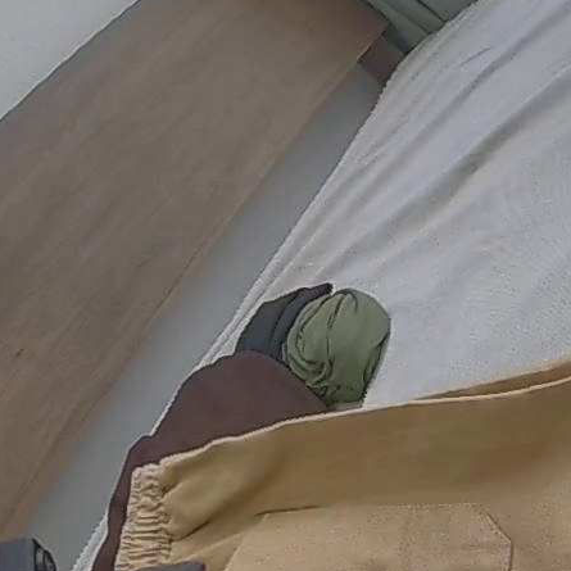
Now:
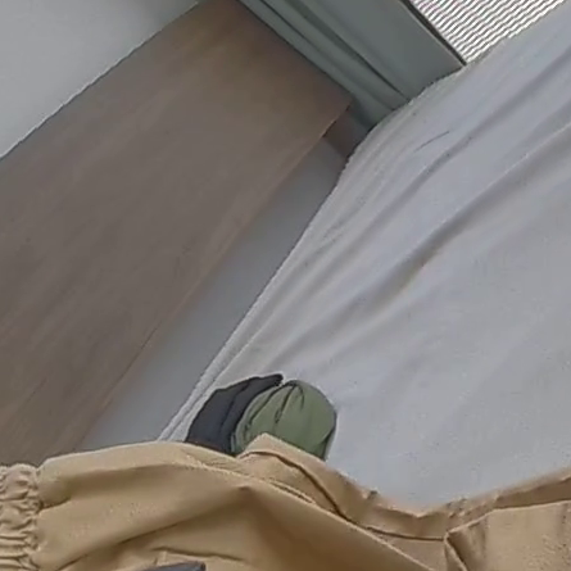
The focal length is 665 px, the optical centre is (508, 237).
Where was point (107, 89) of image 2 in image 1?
[141, 16]
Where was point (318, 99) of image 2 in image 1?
[354, 23]
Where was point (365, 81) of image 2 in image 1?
[401, 4]
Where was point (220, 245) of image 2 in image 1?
[259, 170]
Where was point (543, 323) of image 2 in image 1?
out of view
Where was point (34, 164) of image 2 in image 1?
[70, 92]
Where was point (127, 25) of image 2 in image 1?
out of view
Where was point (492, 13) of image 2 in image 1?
out of view
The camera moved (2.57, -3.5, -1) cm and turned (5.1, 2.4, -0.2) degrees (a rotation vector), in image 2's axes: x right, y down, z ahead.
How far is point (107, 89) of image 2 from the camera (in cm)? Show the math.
In image 1: (141, 16)
Lens distortion: too large to triangulate
Estimated depth ≈ 108.8 cm
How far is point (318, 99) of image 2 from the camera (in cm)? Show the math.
In image 1: (354, 23)
Lens distortion: too large to triangulate
Estimated depth ≈ 141.0 cm
